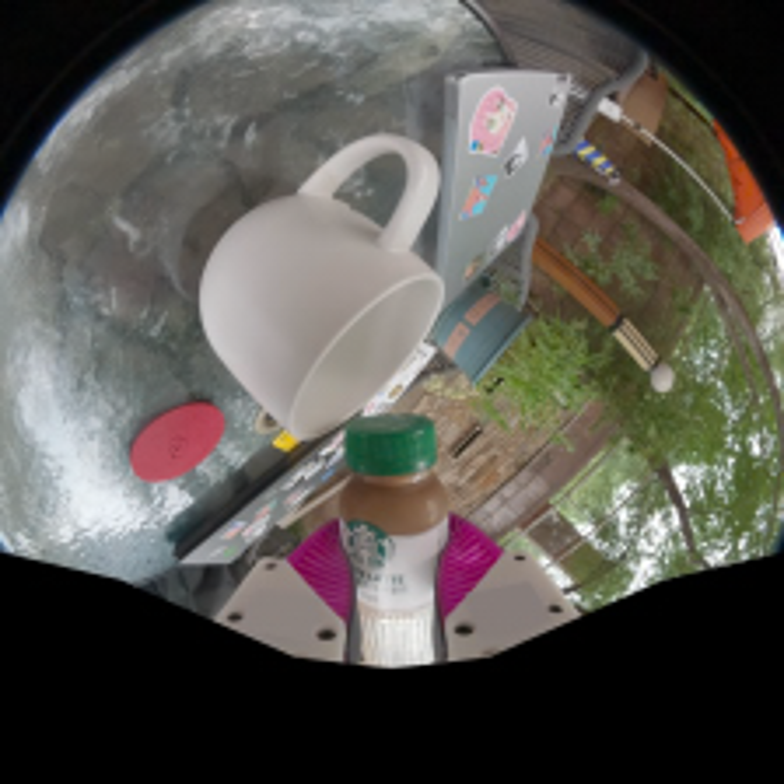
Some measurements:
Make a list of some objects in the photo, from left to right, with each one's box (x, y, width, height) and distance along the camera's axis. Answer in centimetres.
1. red round coaster: [130, 402, 94, 81], 17.7 cm
2. white mug: [200, 133, 244, 308], 9.4 cm
3. blue-gray plant pot: [430, 280, 102, 105], 40.9 cm
4. orange object: [532, 238, 88, 91], 194.5 cm

